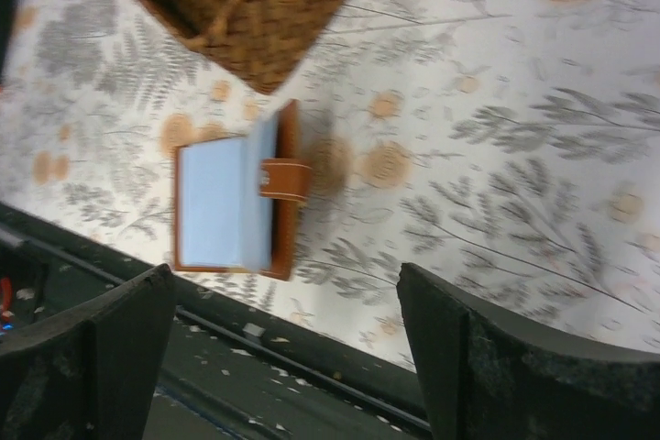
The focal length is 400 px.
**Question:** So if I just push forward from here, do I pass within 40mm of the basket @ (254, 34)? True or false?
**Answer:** true

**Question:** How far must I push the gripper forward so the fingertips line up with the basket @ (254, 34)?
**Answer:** 15.7cm

